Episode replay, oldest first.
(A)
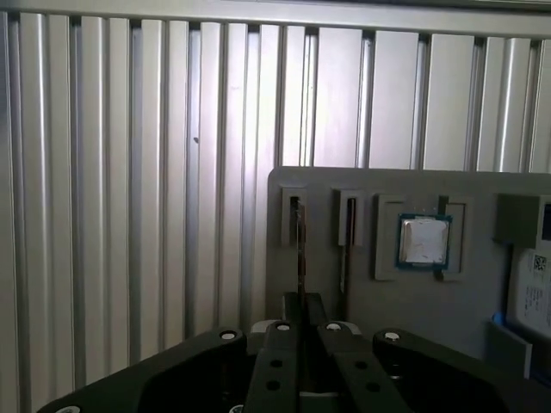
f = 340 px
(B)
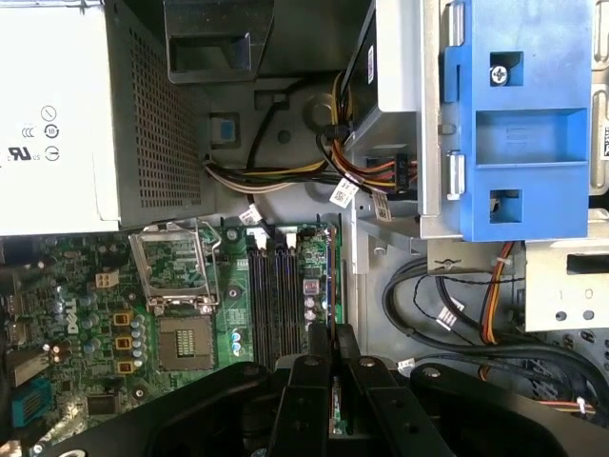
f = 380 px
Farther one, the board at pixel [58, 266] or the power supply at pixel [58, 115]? The board
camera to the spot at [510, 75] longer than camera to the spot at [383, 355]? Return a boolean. False
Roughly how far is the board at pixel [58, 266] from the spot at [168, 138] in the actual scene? 161 mm
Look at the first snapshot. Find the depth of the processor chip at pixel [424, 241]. 223 mm
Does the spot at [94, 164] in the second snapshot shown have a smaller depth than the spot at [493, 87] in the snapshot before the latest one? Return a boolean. True
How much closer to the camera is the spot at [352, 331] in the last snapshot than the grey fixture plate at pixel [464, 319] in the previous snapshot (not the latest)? 82 mm
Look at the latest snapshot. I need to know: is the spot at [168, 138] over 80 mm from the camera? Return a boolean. True
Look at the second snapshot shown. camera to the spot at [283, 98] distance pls 273 mm
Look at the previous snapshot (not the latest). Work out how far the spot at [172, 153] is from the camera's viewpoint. 234 mm
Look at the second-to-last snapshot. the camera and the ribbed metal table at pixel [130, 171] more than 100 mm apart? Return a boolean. True
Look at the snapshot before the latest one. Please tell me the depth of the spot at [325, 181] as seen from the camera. 228 mm
